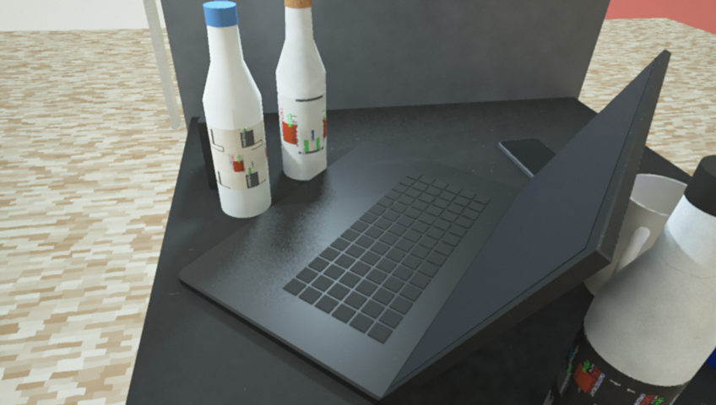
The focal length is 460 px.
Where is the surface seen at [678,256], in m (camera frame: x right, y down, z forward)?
(0.154, 0.026, 0.219)

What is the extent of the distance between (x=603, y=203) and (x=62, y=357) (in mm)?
1588

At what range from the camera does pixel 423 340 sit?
0.37m

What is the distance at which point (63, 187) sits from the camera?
2.09 metres

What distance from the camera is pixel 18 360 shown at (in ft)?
4.43

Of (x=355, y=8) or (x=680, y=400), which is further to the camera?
(x=355, y=8)

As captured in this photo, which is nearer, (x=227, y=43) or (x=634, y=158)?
(x=634, y=158)

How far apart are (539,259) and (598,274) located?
23.8cm

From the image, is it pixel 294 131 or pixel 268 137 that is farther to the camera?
pixel 268 137

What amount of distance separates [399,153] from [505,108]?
291 mm

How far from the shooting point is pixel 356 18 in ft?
2.37

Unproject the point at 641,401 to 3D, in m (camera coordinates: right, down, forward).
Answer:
(0.158, 0.111, 0.253)

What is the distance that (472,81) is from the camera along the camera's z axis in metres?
0.82

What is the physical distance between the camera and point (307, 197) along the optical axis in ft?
1.83

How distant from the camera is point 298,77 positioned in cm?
53.1

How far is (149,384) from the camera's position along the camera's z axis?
1.184 feet

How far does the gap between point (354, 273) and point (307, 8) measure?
29.7cm
